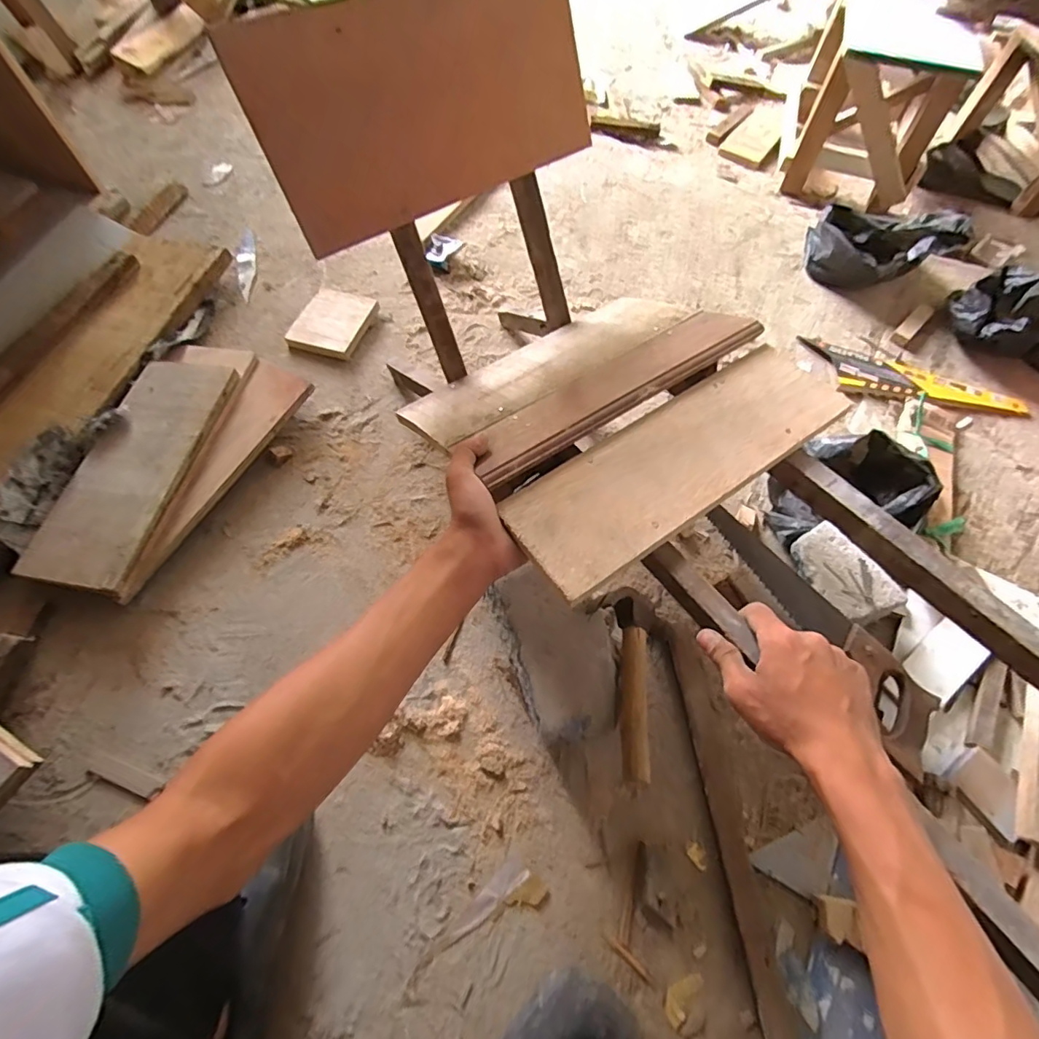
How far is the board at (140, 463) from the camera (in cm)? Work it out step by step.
Endpoints: (200, 363), (62, 585)
True size: about 35.5 cm
Apparent size = sqrt((200 - 62)^2 + (585 - 363)^2) = 261 px
Focal length: about 520 px
Depth = focal length * true size / apparent size = 520 * 35.5 / 261 = 70.7 cm
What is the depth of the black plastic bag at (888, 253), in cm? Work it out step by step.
Endpoints: (805, 238), (966, 248)
True size: about 29.0 cm
Apparent size = sqrt((966 - 805)^2 + (248 - 238)^2) = 161 px
Depth = focal length * true size / apparent size = 520 * 29.0 / 161 = 93.7 cm
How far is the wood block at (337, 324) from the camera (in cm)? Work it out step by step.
Endpoints: (286, 342), (378, 302)
True size: about 17.2 cm
Apparent size = sqrt((378 - 286)^2 + (342 - 302)^2) = 100 px
Depth = focal length * true size / apparent size = 520 * 17.2 / 100 = 89.4 cm
